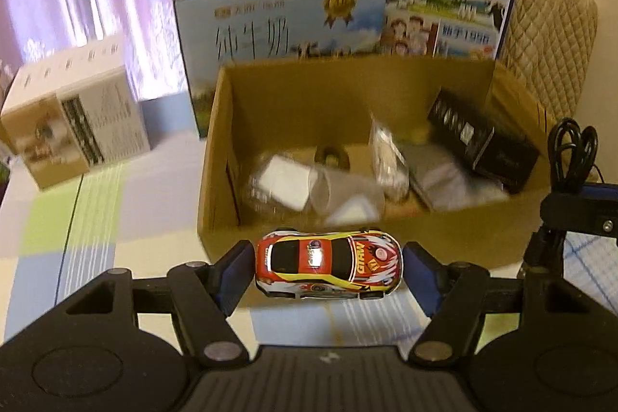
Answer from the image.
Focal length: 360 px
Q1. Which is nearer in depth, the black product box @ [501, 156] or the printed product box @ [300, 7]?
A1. That would be the black product box.

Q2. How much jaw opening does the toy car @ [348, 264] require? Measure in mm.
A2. It measures about 25 mm.

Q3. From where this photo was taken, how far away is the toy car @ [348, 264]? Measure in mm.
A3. About 130 mm.

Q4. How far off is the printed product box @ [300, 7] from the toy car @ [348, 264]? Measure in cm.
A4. That's roughly 35.1 cm.

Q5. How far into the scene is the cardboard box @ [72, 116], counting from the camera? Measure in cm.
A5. Approximately 34.5 cm.

